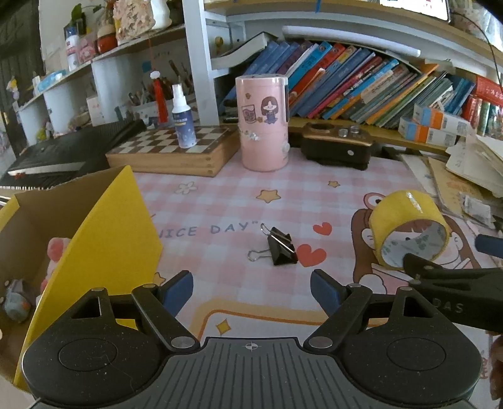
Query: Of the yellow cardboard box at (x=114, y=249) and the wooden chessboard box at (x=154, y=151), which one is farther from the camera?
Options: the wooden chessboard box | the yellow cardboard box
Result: the wooden chessboard box
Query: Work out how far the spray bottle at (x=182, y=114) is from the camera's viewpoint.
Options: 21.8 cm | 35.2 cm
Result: 35.2 cm
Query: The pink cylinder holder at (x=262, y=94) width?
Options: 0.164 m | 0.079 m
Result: 0.079 m
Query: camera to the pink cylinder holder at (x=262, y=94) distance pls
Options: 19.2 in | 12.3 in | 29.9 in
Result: 12.3 in
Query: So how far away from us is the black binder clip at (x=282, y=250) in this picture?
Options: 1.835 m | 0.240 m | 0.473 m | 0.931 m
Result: 0.240 m
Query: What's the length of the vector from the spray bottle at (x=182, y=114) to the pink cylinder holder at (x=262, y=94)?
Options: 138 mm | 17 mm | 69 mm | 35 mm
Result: 138 mm
